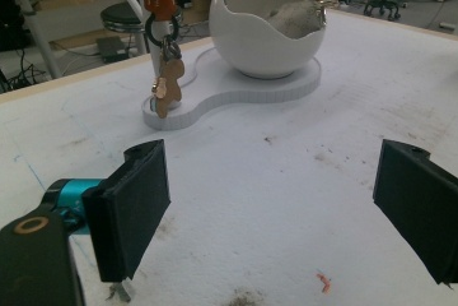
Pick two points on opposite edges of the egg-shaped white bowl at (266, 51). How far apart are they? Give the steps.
True size ≈ 12.1 cm
Edges: (213, 39), (322, 39)
Apparent size = 322 - 213 = 109 px
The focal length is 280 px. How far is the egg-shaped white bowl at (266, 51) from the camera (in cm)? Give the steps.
Distance from the camera = focal length * true size / apparent size = 280 * 12.1 / 109 = 31.1 cm
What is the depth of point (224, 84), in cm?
32.1
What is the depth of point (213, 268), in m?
0.165
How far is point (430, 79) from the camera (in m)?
0.382
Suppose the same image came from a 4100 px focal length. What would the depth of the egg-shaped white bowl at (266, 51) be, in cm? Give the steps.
Distance from the camera = focal length * true size / apparent size = 4100 * 12.1 / 109 = 455.1 cm
